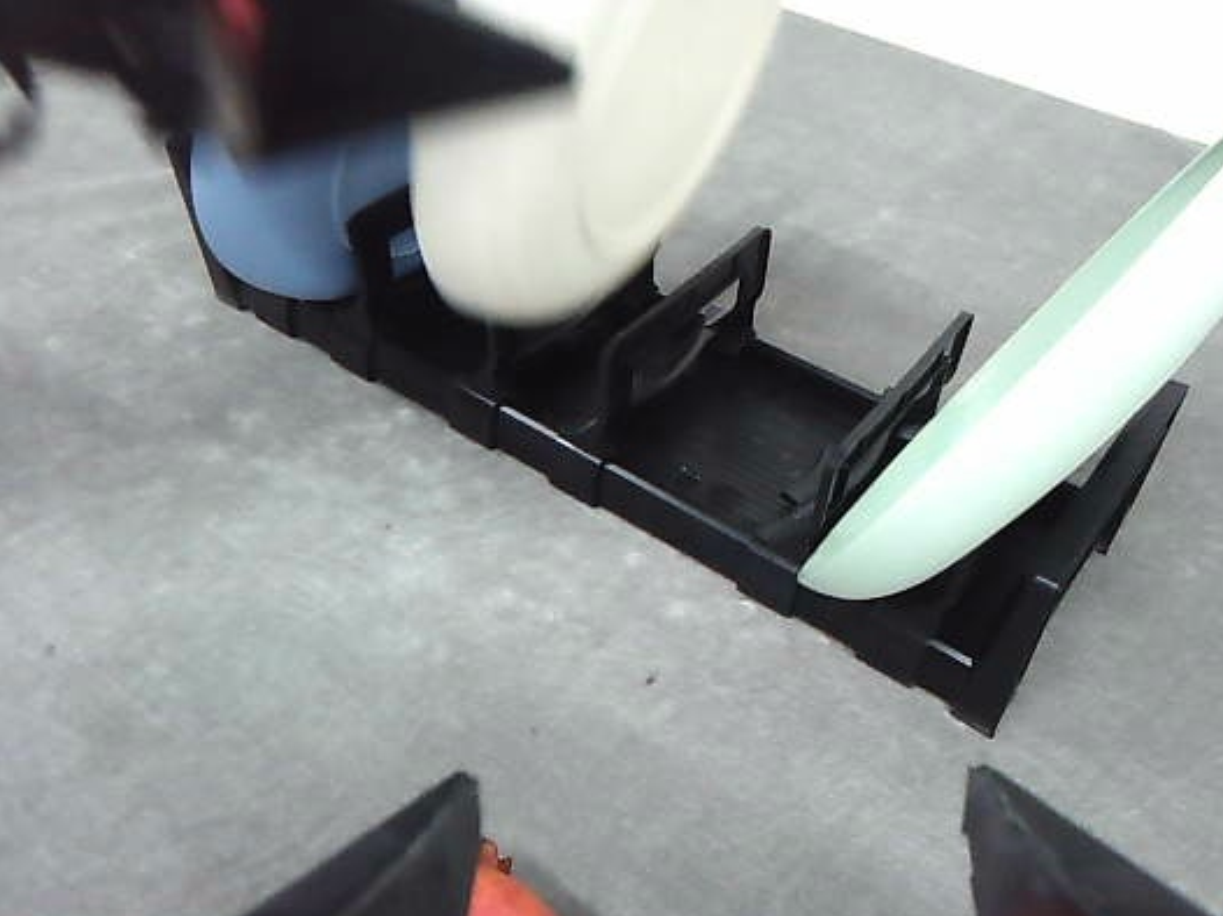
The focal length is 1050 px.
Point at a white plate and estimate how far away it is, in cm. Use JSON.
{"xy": [549, 194], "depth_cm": 28.6}
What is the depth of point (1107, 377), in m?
0.249
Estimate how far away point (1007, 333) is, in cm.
51.4
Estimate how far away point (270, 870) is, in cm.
31.3
